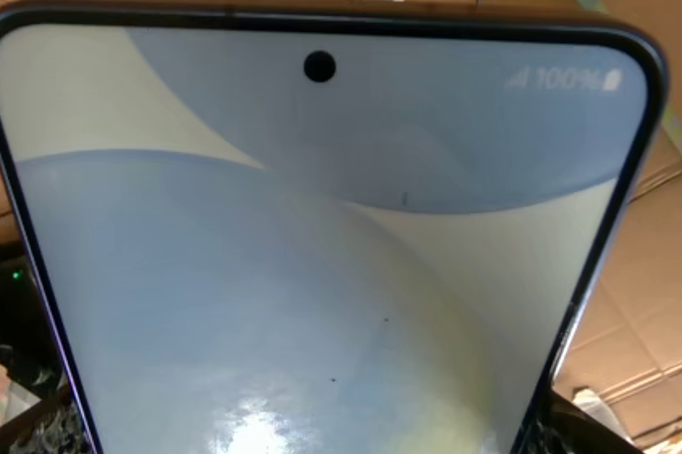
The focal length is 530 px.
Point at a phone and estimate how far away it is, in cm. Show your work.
Location: (320, 178)
Endpoints: (29, 255), (603, 255)
Size in the image = 603 - 29 = 574 px
Actual size ≈ 7.7 cm
Depth = focal length · actual size / size in the image = 530 · 7.7 / 574 = 7.1 cm
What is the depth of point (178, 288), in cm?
7.4
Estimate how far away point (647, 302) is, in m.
0.907
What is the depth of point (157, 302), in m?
0.075
